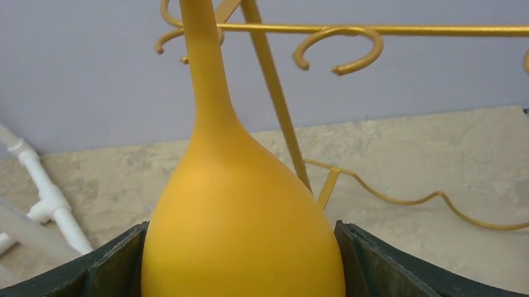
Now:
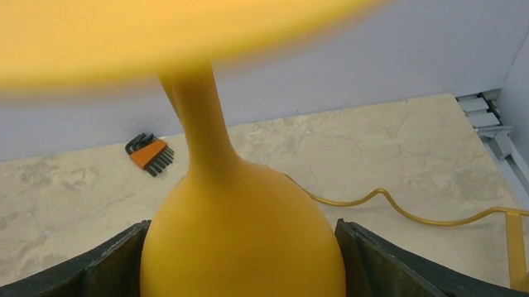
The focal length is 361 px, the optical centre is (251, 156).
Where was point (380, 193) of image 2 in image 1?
[439, 195]
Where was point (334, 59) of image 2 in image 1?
[404, 72]
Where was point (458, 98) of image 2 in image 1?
[526, 110]
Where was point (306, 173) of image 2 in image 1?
[372, 173]
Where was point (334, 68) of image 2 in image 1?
[403, 79]
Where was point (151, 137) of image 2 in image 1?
hidden
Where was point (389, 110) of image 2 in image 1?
[455, 119]
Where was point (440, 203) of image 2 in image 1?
[497, 208]
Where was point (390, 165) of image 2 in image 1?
[451, 171]
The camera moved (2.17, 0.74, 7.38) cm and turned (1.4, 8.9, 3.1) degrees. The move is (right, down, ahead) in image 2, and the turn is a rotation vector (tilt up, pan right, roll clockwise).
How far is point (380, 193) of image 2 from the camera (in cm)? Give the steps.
Same point in image 1: (439, 195)
Lens distortion: small
Without the rotation = (439, 195) rotated by (-1.4, -8.9, -3.1) degrees = (375, 193)
Shift in x = 375 - 380 = -5 px, too small to triangulate
Depth ~ 39.3 cm
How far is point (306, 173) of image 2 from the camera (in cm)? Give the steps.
Same point in image 1: (372, 173)
Lens distortion: small
Without the rotation = (372, 173) rotated by (-1.4, -8.9, -3.1) degrees = (313, 176)
Shift in x = 313 - 306 = 7 px, too small to triangulate
Depth ~ 43.8 cm
